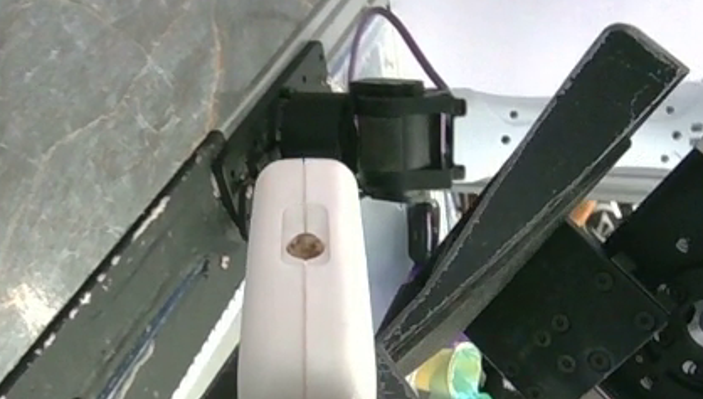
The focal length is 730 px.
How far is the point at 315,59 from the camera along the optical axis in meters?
0.648

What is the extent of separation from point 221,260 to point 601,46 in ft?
1.277

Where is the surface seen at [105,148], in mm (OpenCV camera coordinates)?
(-140, -28, 409)

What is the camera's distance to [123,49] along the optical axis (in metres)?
0.420

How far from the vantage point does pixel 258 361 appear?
0.270 feet

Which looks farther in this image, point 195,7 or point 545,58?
point 545,58

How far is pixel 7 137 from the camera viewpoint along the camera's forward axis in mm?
342

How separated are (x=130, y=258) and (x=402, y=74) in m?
0.538

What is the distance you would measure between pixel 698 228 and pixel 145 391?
0.357m

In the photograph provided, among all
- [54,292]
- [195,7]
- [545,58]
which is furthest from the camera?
[545,58]

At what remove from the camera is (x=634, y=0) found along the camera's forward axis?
0.759m

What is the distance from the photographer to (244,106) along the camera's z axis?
1.827ft

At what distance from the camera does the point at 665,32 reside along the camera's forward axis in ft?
2.516

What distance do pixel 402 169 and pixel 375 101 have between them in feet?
0.170

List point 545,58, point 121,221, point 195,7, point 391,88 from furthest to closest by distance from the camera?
point 545,58 → point 391,88 → point 195,7 → point 121,221

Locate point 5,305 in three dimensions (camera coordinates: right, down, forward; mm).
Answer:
(-170, 52, 345)

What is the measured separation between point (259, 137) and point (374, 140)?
9.3 cm

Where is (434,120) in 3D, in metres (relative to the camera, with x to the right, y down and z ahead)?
(0.058, -0.055, 0.520)

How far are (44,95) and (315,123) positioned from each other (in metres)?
0.237

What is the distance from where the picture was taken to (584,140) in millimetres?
179

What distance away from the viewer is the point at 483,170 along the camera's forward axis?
0.535 metres

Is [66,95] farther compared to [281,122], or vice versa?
[281,122]

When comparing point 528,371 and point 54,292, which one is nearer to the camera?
point 528,371
